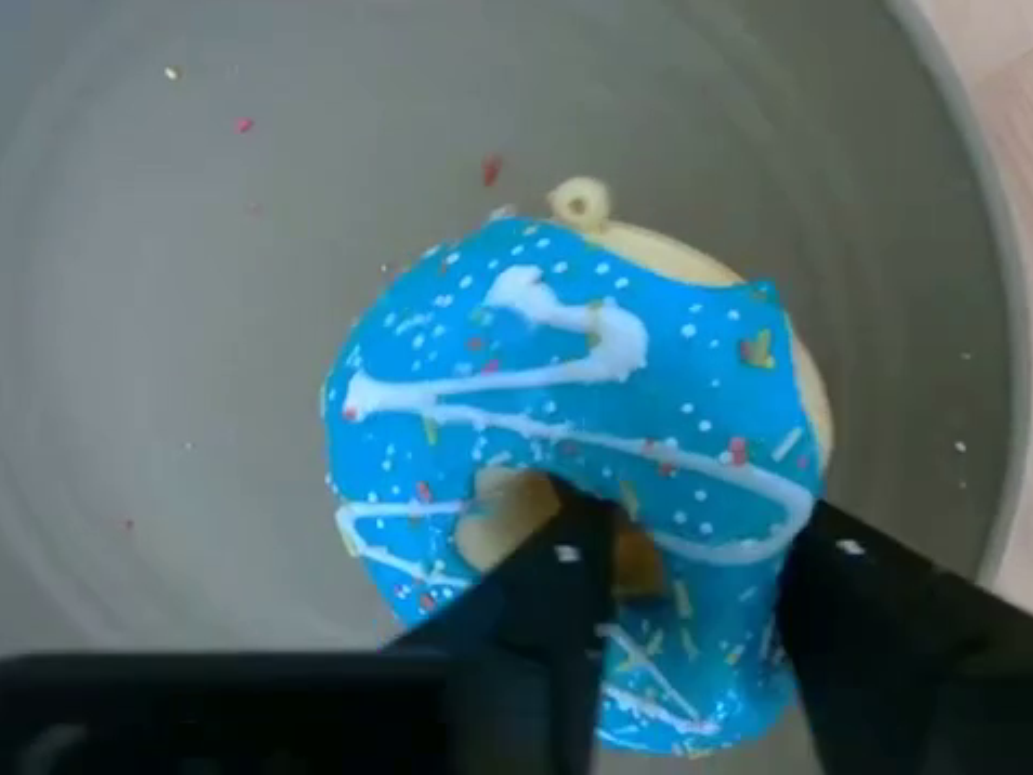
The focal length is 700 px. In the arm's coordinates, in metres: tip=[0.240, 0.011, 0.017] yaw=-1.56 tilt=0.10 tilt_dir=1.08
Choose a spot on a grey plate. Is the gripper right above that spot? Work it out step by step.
Grey plate: at (144, 321)
Spot straight below the gripper: (692, 505)
Gap right in the image ~ -0.100 m
Gap up in the image ~ 0.023 m
Image right, in the arm's axes = (cos(yaw), sin(yaw)) = (cos(-1.56), sin(-1.56)) = (0.011, -1.000)
Image up, in the arm's axes = (-sin(yaw), cos(yaw)) = (1.000, 0.011)
Move = gap right * image right + gap up * image up = -0.100 * (0.011, -1.000) + 0.023 * (1.000, 0.011) = (0.022, 0.100) m
Goal = tip + move = (0.240, 0.011) + (0.022, 0.100) = (0.262, 0.111) m
Length of the move = sqrt(0.022**2 + 0.100**2) = 0.102 m
Lined up (within 0.02 m)? 0.102 >= 0.02, so no
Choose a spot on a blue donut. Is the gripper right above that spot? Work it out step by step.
Blue donut: at (574, 449)
Spot straight below the gripper: (692, 505)
Gap right in the image ~ -0.016 m
Gap up in the image ~ 0.017 m
Image right, in the arm's axes = (cos(yaw), sin(yaw)) = (cos(-1.56), sin(-1.56)) = (0.011, -1.000)
Image up, in the arm's axes = (-sin(yaw), cos(yaw)) = (1.000, 0.011)
Move = gap right * image right + gap up * image up = -0.016 * (0.011, -1.000) + 0.017 * (1.000, 0.011) = (0.017, 0.016) m
Goal = tip + move = (0.240, 0.011) + (0.017, 0.016) = (0.257, 0.027) m
Length of the move = sqrt(0.017**2 + 0.016**2) = 0.023 m
Lined up (within 0.02 m)? 0.023 >= 0.02, so no
